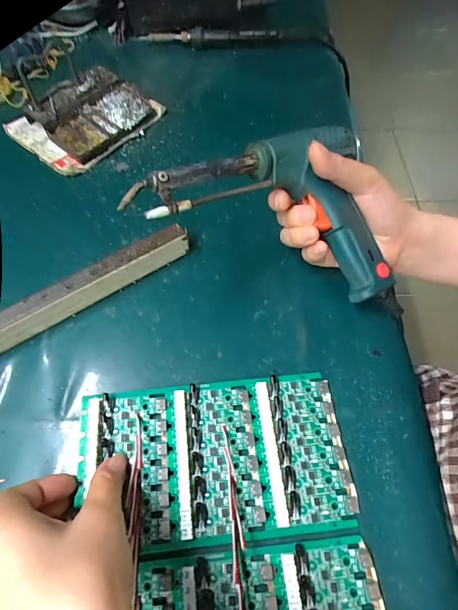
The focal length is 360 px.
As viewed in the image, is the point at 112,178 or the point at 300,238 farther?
the point at 112,178

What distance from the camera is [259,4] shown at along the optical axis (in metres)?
0.473

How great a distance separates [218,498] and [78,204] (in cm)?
30.4

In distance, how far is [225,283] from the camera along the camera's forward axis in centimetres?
32.6

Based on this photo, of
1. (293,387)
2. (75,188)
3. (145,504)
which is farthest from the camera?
(75,188)

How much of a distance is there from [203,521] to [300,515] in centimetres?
6.5

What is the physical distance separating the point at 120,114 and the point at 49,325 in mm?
257

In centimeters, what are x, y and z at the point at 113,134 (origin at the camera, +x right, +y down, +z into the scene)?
(-13.0, -19.2, 39.9)

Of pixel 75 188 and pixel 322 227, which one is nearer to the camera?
pixel 322 227

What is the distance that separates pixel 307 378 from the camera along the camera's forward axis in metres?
0.284

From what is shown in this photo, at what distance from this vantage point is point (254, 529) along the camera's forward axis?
23.4 centimetres

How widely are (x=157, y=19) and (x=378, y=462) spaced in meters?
0.580

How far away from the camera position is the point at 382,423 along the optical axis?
0.879 ft

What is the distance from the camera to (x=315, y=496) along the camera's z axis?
0.245 meters

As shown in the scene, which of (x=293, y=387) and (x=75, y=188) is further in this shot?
(x=75, y=188)

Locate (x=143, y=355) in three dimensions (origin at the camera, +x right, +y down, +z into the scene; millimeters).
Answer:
(-71, 42, 294)

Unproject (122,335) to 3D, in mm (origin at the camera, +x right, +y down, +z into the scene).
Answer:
(-90, 26, 301)

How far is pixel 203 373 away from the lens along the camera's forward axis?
28.6 cm

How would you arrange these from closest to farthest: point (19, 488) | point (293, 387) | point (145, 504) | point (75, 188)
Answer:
point (19, 488) → point (145, 504) → point (293, 387) → point (75, 188)

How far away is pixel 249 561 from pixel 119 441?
11.7 centimetres

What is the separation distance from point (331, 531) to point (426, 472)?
8.5cm

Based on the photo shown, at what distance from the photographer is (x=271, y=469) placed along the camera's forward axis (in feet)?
0.823

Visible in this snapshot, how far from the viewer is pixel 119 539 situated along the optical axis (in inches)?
6.95
